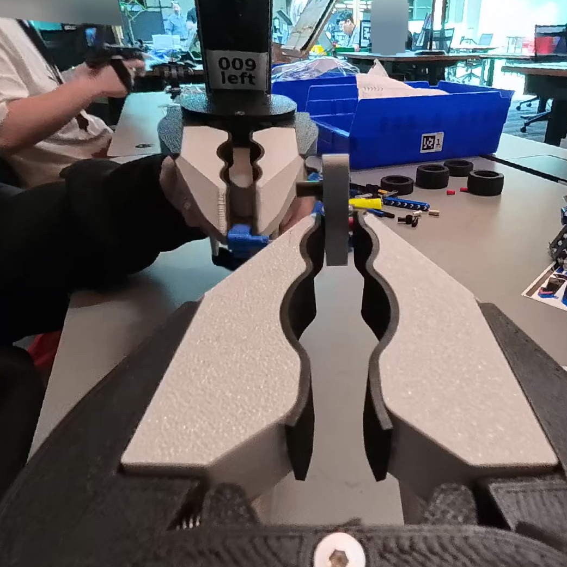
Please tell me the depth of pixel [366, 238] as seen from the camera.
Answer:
0.117 m
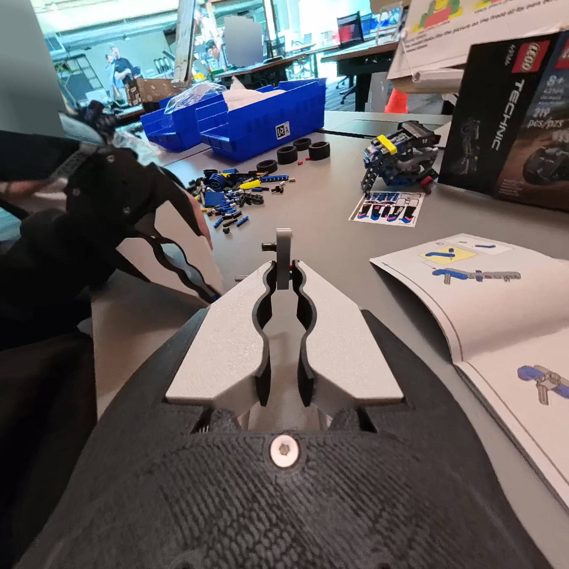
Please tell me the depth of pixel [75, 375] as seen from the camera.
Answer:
0.234 m
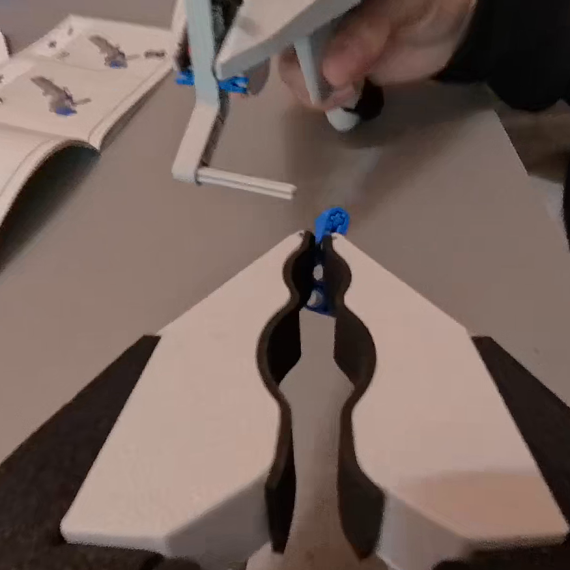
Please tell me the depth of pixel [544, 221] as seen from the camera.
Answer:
0.249 m
